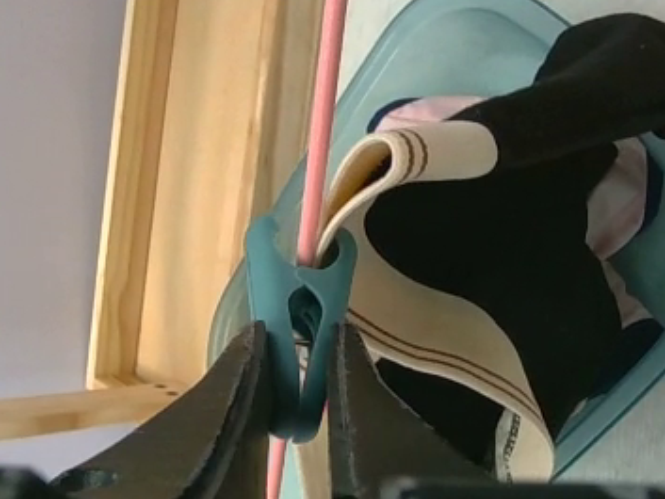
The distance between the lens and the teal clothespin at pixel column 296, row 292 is 15 centimetres.
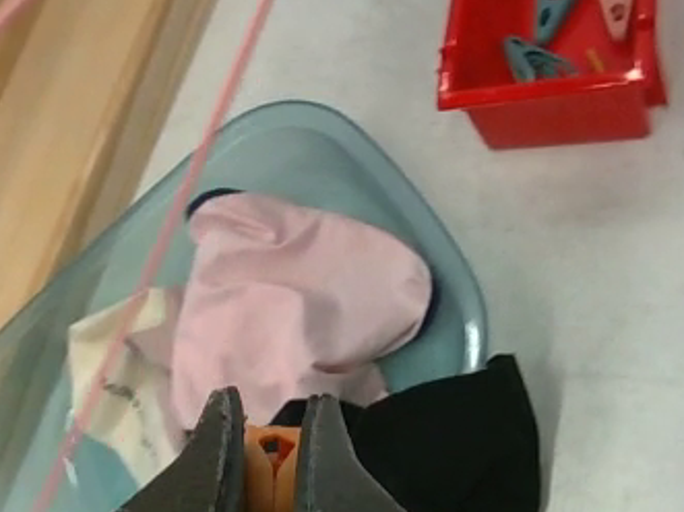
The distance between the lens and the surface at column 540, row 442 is 47 centimetres.
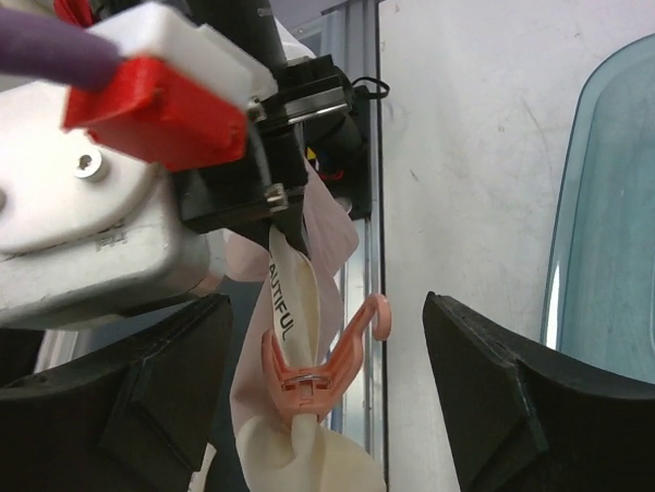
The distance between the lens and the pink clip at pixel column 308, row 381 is 15 centimetres.
